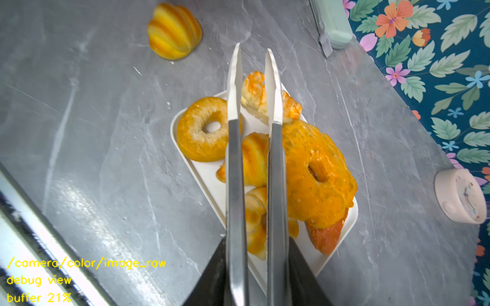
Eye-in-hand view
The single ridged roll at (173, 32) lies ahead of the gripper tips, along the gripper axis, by 0.245 meters.
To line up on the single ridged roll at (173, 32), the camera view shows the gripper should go up.
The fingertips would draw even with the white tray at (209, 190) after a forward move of 0.134 meters.
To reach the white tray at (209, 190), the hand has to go left.
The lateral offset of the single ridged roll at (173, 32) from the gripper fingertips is 0.121 meters left.
